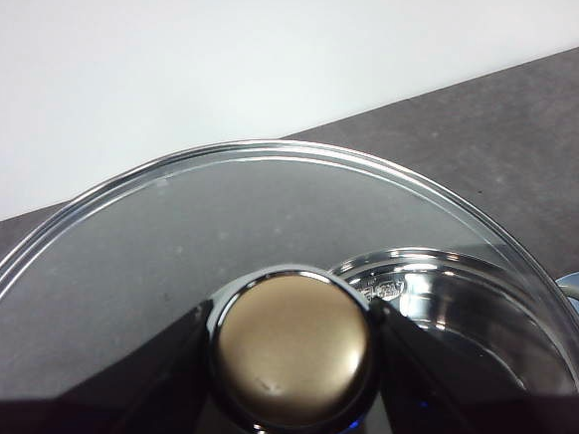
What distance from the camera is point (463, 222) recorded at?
19.2cm

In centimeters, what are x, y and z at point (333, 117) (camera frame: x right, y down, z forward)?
(8.1, -18.2, 82.9)

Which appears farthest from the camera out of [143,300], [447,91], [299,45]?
[447,91]

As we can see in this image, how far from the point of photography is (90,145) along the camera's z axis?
0.726 meters

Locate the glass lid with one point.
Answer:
(166,240)

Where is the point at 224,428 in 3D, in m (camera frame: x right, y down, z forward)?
(-0.015, 0.049, 0.104)

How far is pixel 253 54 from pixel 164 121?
0.179 meters

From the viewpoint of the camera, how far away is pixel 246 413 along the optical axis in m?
0.098

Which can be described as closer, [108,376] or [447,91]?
[108,376]

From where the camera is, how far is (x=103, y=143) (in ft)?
2.400

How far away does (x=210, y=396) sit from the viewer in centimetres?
11.2

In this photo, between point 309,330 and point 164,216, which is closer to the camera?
point 309,330

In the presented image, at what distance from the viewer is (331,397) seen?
9.8 cm

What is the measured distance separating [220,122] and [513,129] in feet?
1.632

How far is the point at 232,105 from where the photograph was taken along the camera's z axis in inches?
29.74

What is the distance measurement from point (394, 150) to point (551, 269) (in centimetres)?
31.9

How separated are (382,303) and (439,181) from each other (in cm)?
61.0

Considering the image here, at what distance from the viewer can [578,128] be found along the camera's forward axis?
0.746 metres
